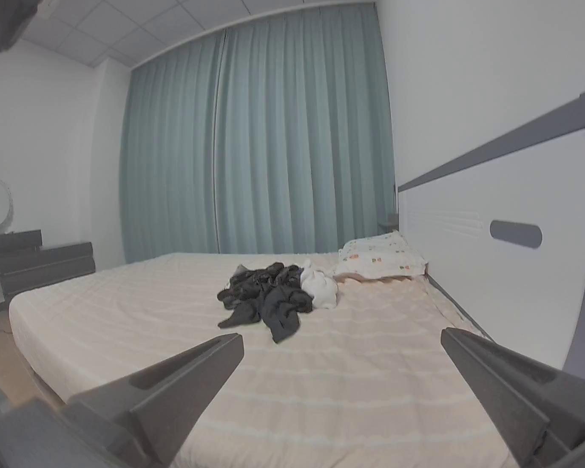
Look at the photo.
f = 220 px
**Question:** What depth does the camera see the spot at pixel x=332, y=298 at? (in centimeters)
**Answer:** Around 72.3 cm.

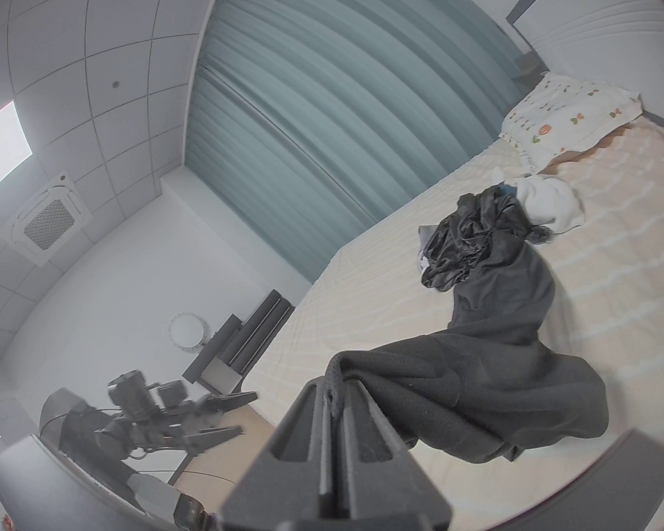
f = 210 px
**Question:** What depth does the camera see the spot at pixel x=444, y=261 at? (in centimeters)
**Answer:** Around 51.3 cm.

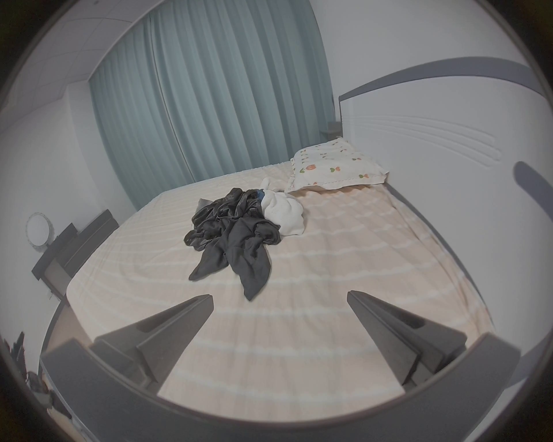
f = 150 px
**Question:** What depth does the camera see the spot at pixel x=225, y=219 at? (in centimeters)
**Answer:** Around 49.8 cm.

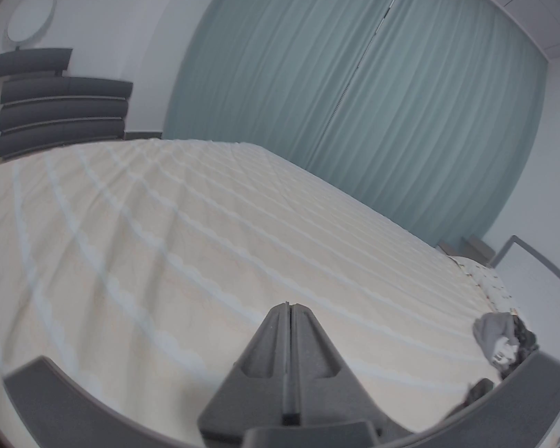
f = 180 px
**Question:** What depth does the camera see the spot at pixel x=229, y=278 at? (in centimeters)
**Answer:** Around 21.3 cm.

